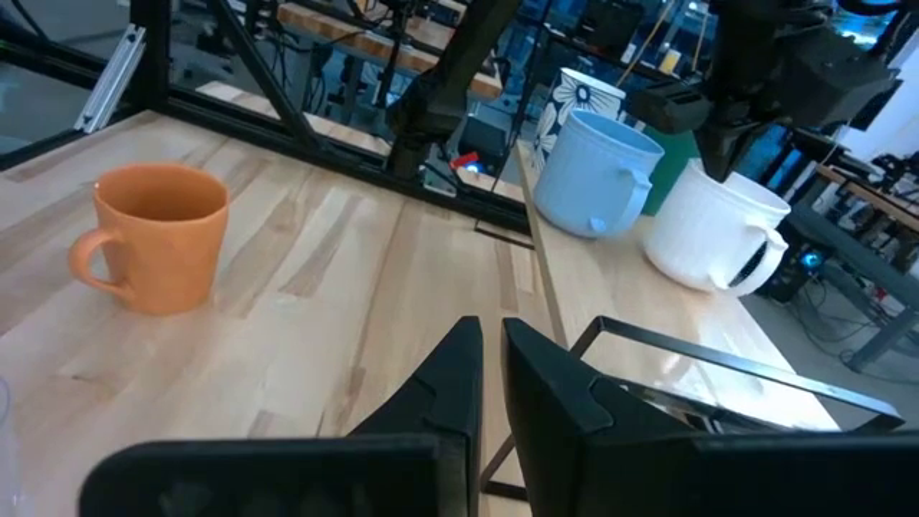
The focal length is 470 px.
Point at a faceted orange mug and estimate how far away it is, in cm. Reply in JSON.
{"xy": [161, 200], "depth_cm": 37.5}
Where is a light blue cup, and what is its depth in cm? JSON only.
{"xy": [595, 185], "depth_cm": 37.2}
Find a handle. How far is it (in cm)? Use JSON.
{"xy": [101, 236], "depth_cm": 30.6}
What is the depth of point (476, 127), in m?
2.290
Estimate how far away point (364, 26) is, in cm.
157.6
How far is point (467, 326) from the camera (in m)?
0.099
